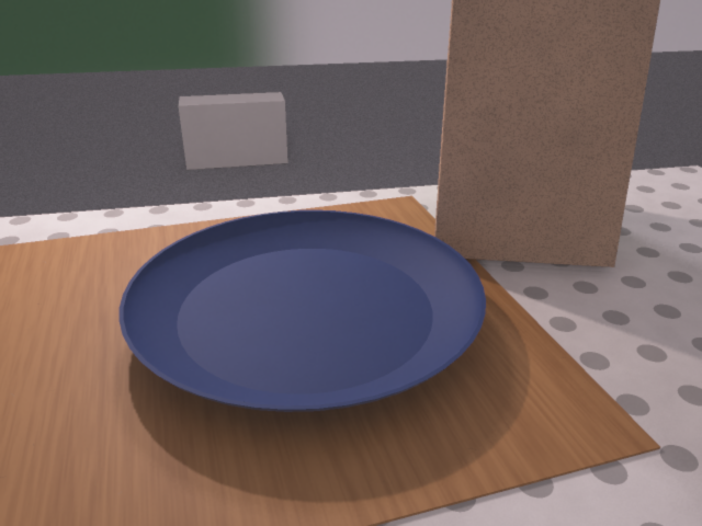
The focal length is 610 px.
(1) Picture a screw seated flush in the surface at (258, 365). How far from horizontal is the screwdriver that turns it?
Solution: About 90°.
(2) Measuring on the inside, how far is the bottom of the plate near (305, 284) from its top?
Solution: About 2.0 centimeters.
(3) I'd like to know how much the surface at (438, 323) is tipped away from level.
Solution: About 23°.
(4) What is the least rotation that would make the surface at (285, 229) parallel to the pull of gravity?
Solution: About 60°.
